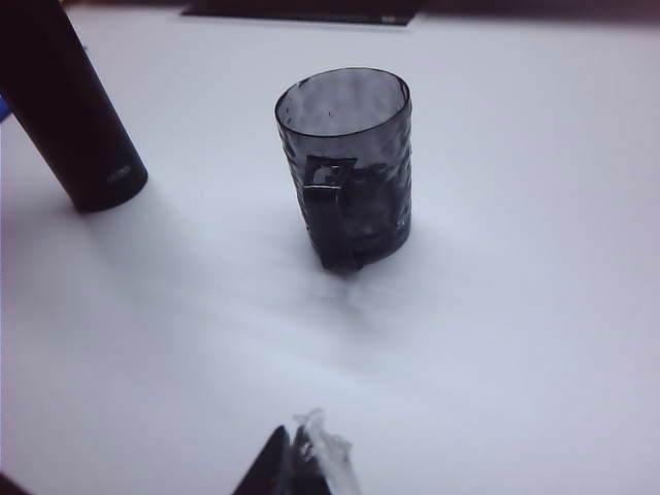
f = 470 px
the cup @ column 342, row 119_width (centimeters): 7
